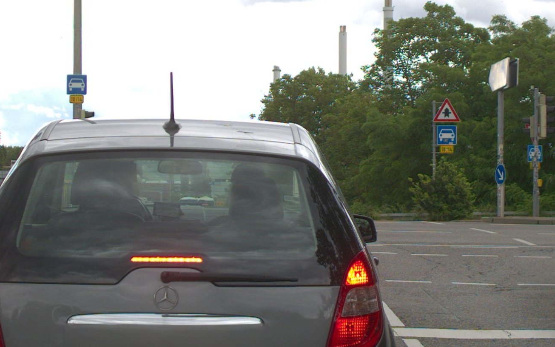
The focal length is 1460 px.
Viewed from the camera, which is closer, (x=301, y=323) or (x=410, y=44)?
(x=301, y=323)

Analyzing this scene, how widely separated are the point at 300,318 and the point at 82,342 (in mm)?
763

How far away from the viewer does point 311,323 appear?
509 centimetres

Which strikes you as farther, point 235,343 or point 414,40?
point 414,40

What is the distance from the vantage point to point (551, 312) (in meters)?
13.1

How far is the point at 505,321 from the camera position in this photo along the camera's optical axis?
1245cm

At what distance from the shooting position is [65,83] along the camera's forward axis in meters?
43.3

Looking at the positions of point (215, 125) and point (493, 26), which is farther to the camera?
point (493, 26)

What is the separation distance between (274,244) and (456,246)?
15973 mm

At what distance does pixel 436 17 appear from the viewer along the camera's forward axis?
242 ft

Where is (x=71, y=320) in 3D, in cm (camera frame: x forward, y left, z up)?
(507, 72, -51)

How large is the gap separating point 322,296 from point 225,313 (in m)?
0.34

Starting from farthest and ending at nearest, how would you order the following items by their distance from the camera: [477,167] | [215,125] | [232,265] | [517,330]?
[477,167] > [517,330] > [215,125] > [232,265]

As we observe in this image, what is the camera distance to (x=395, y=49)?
241ft

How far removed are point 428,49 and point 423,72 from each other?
2864 mm

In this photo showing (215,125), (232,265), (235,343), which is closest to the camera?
(235,343)

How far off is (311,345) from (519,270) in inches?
515

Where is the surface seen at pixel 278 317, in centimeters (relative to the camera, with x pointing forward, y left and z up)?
(508, 0, -50)

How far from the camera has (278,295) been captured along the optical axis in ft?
16.7

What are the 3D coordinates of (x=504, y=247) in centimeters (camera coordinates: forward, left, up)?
(2135, -331, -107)

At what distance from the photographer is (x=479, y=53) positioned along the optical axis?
234 ft

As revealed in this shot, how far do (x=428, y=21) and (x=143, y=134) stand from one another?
6934 cm

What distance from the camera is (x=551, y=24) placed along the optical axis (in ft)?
201
